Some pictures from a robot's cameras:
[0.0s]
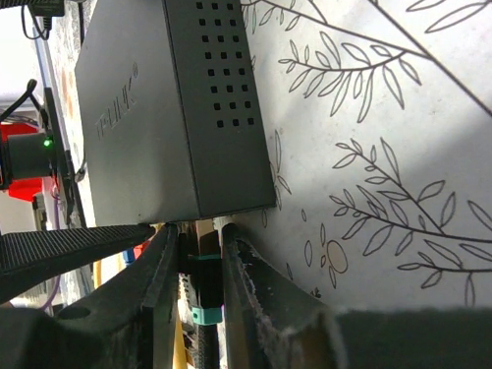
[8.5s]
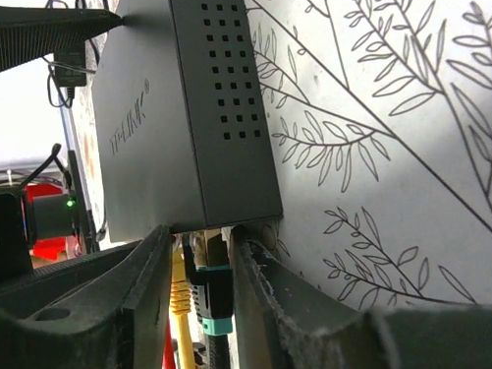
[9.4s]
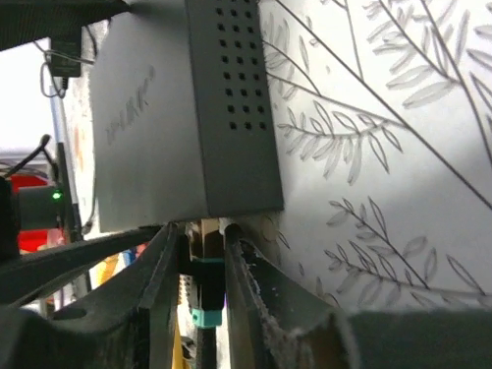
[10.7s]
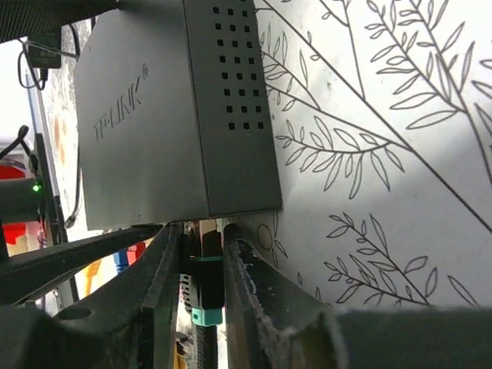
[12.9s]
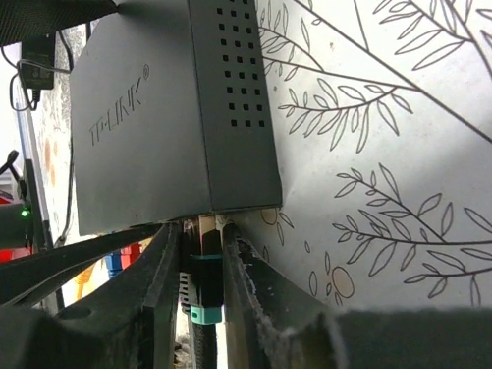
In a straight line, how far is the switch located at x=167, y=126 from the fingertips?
4 centimeters
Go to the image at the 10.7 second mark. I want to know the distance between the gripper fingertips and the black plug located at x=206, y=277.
2 centimeters
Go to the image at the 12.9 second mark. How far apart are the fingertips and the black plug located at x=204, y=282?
2 centimeters
